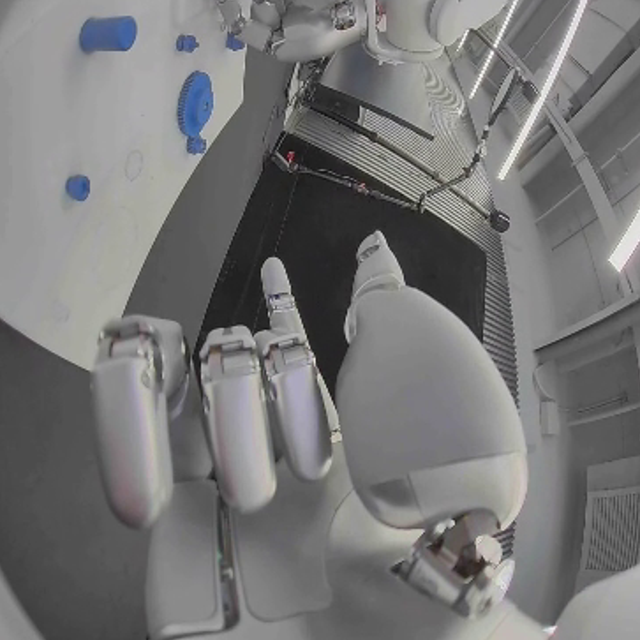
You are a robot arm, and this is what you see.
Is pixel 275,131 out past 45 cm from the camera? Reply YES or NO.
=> YES.
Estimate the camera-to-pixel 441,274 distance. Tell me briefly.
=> Pixel 441,274 lies at roughly 111 cm from the camera.
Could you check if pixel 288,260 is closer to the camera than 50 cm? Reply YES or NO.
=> NO.
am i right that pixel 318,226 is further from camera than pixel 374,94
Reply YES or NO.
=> YES.
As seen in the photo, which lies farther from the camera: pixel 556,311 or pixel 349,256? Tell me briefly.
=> Of the pair pixel 556,311 and pixel 349,256, the one farther out is pixel 556,311.
